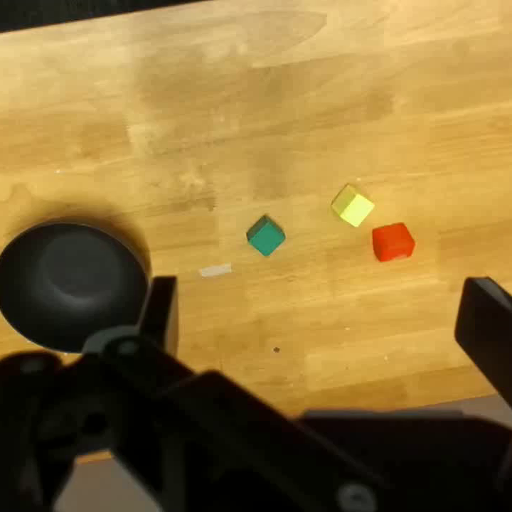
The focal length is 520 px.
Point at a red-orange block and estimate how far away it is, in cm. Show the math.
Location: (393, 242)
Opposite edges: (373, 246), (412, 238)
Size in pixels = sqrt((412 - 373)^2 + (246 - 238)^2) = 40 px
Actual size: about 4.7 cm
Depth = focal length * actual size / size in pixels = 520 * 4.7 / 40 = 61.1 cm
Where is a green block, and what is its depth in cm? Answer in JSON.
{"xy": [264, 235], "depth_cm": 62.4}
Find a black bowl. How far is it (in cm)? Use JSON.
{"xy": [71, 281], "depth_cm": 63.5}
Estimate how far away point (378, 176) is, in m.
0.609
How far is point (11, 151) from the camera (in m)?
0.565
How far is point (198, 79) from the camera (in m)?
0.553
